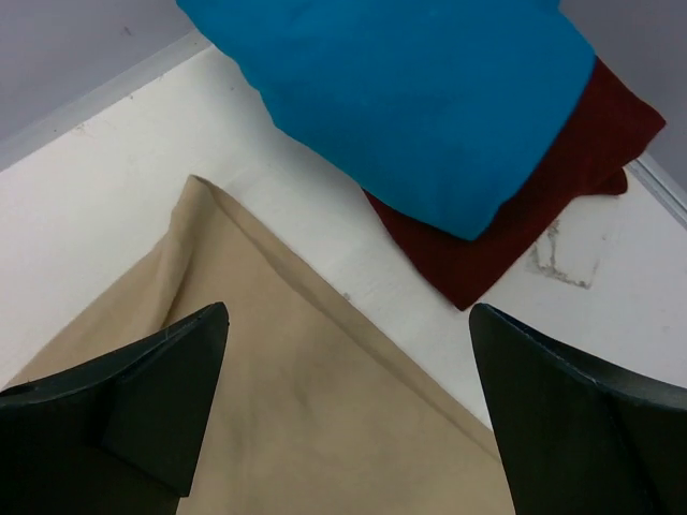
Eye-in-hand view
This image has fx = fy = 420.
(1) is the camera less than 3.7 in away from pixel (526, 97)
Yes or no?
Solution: No
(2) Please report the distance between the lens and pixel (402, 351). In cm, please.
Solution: About 25 cm
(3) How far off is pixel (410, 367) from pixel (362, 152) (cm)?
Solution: About 12 cm
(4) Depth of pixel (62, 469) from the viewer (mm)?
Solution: About 66 mm
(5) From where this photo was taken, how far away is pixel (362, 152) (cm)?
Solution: About 21 cm
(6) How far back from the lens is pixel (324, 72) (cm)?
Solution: About 20 cm
